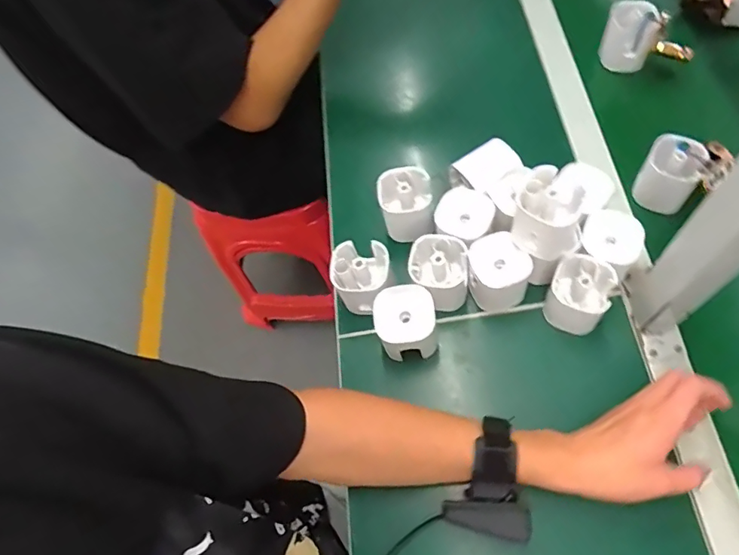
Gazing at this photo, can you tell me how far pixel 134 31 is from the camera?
556 mm

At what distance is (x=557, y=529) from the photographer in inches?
16.05

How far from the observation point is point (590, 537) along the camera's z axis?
399 mm

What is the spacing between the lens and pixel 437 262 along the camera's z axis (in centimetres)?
45.6

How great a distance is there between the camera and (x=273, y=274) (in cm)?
144.1

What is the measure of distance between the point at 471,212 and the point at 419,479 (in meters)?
0.257

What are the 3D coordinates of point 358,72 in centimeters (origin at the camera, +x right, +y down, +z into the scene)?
(-1.1, -27.1, 65.1)

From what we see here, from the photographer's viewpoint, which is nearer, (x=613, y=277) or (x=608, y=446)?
(x=608, y=446)

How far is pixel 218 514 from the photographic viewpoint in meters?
0.304

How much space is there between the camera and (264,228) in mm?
972

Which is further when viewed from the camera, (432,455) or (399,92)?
(399,92)

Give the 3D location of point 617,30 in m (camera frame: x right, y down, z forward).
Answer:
(0.314, -0.312, 0.578)

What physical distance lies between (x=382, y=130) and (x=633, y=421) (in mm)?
505

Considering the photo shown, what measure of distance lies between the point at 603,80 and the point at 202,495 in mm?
764

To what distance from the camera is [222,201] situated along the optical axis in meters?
0.875

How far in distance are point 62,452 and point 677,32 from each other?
85.1cm

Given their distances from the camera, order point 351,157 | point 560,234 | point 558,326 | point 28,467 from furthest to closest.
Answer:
point 351,157
point 558,326
point 560,234
point 28,467

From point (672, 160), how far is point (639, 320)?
17.1 cm

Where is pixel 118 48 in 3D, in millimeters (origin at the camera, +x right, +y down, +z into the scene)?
(-274, -254, 584)

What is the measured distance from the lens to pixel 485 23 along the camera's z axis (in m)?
0.663

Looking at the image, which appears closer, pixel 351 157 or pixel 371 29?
pixel 371 29

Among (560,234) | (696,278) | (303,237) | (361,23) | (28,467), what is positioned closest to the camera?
(28,467)

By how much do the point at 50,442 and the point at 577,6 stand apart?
0.936 m
